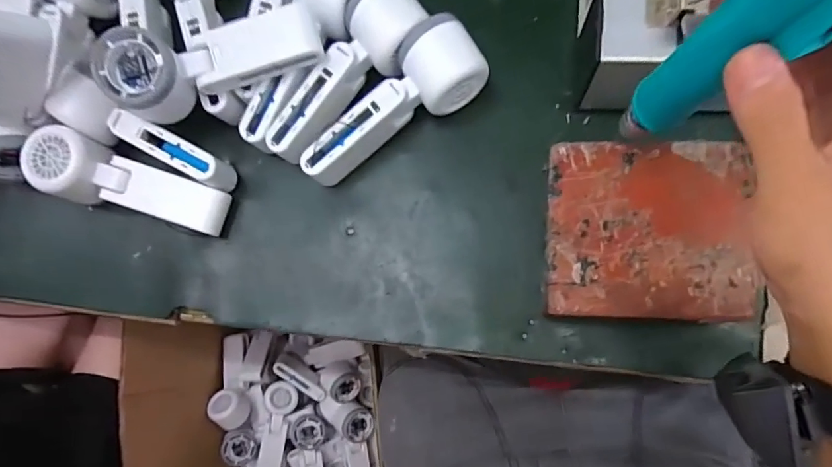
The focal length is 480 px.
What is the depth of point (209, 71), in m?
0.357
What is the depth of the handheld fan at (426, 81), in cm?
39.7
